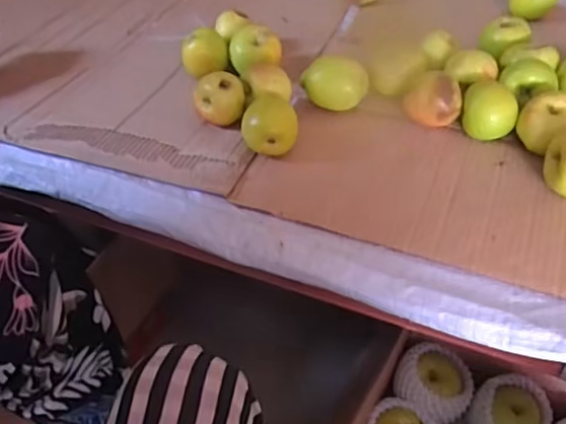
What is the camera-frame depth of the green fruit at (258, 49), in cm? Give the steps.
Edges: (228, 50), (282, 49)
Real size across the line of sight ≈ 6.7 cm
Size in the image = √((282 − 228)² + (50 − 49)²) = 54 px
Focal length ≈ 590 px
Depth = focal length × real size ÷ size in the image = 590 × 6.7 ÷ 54 = 73.2 cm
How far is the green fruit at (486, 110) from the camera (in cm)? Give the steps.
Edges: (488, 79), (488, 141)
Real size across the line of sight ≈ 6.7 cm
Size in the image = 141 − 79 = 62 px
Depth = focal length × real size ÷ size in the image = 590 × 6.7 ÷ 62 = 63.8 cm
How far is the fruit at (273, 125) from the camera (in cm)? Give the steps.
Edges: (269, 94), (269, 156)
Real size across the line of sight ≈ 6.6 cm
Size in the image = 156 − 94 = 62 px
Depth = focal length × real size ÷ size in the image = 590 × 6.6 ÷ 62 = 62.8 cm
